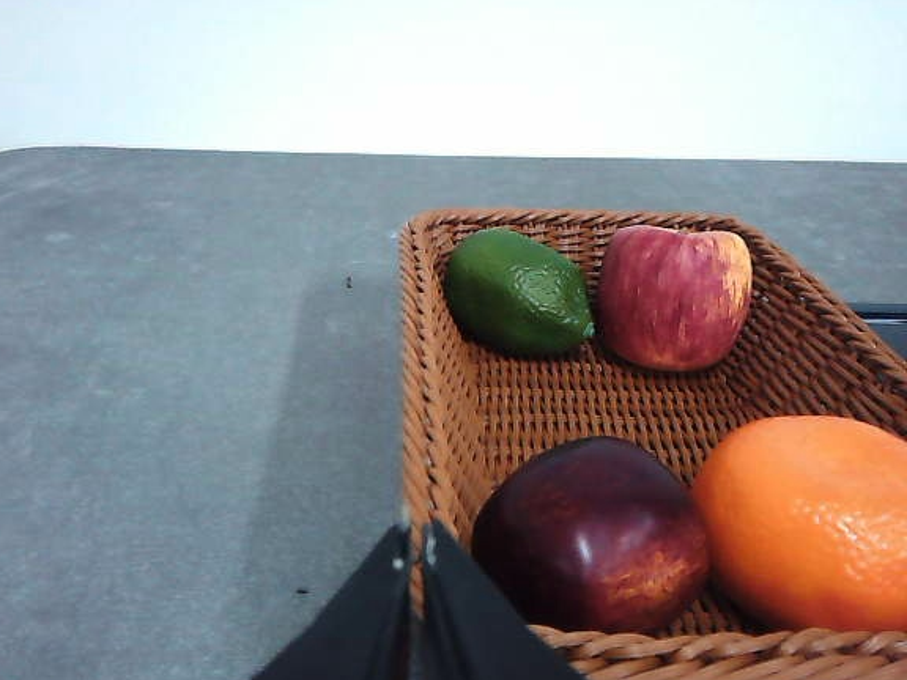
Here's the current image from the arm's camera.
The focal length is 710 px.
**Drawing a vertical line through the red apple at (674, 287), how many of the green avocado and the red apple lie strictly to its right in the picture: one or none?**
none

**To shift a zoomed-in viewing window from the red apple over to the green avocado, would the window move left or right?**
left

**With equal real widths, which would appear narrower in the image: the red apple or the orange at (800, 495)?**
the red apple

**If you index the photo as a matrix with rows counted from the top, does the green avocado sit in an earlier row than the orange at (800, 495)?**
yes

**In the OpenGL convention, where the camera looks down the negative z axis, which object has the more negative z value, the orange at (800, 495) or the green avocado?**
the green avocado

